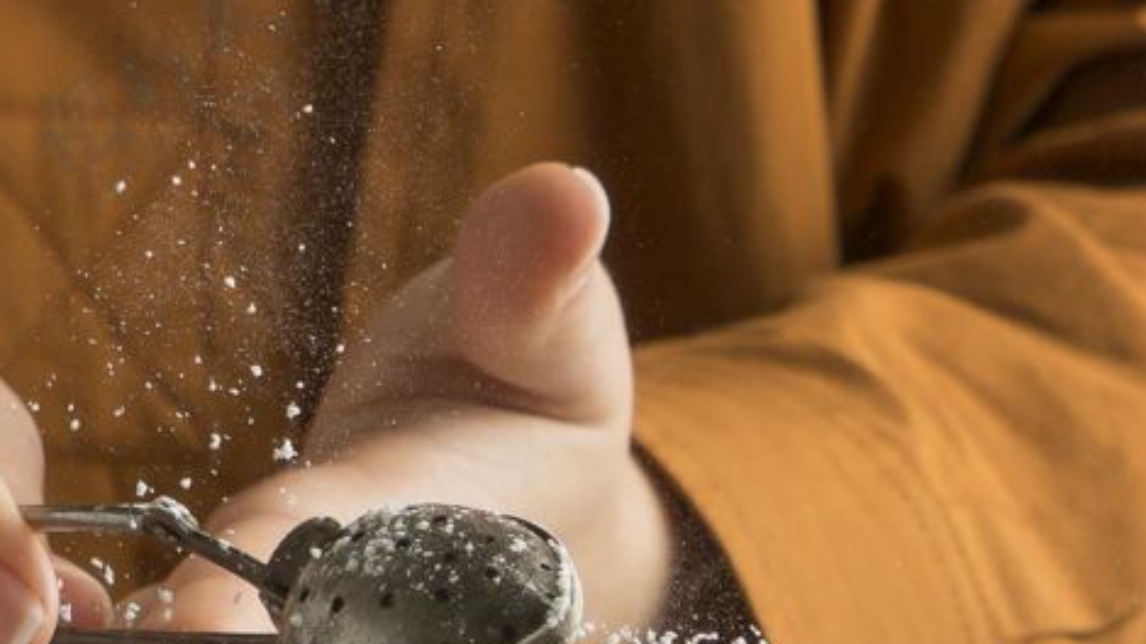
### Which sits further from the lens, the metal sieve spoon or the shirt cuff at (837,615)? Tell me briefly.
Farther: the shirt cuff

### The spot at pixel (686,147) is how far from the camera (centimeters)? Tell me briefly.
About 122.7 centimetres from the camera.

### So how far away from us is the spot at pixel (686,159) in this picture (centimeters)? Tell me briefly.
122.7 centimetres or so.

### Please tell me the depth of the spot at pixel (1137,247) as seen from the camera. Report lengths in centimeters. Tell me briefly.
121.1 centimetres, roughly.

